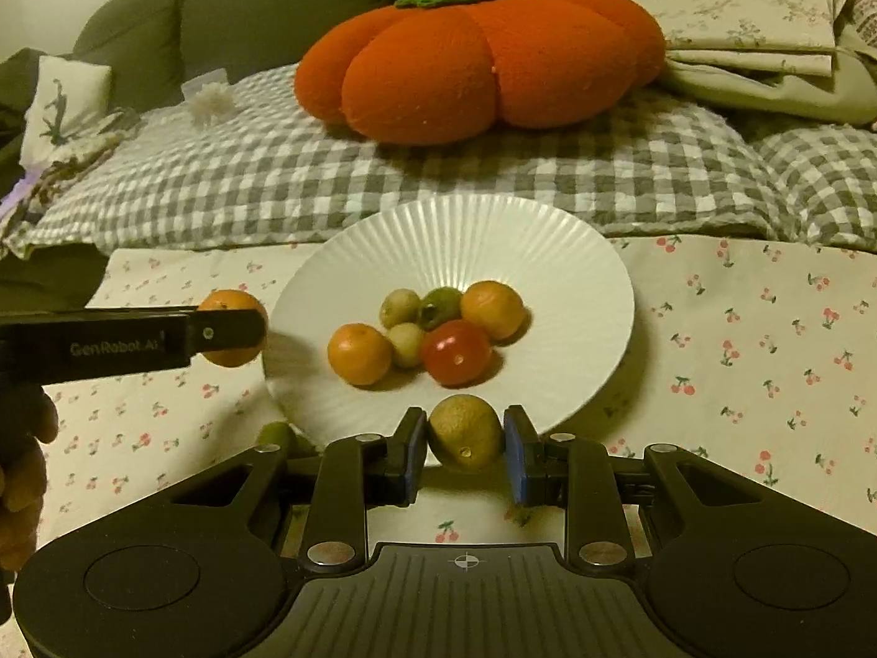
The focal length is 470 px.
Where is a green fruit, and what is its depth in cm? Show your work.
Location: (441, 306)
Opposite edges: (418, 316), (460, 297)
Apparent size = √((460 - 418)² + (316 - 297)²) = 46 px
Real size ≈ 2.7 cm
Depth = focal length · real size / apparent size = 470 · 2.7 / 46 = 27.6 cm
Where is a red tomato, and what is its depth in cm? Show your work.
Location: (455, 352)
Opposite edges: (425, 368), (488, 337)
Apparent size = √((488 - 425)² + (368 - 337)²) = 70 px
Real size ≈ 3.7 cm
Depth = focal length · real size / apparent size = 470 · 3.7 / 70 = 24.8 cm
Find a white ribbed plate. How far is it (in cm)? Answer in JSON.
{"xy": [569, 276], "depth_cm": 27.3}
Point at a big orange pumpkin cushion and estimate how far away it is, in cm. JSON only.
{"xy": [545, 57], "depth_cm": 29.6}
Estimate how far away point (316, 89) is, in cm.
35.8
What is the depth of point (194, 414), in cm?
26.7
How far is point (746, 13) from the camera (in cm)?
36.7
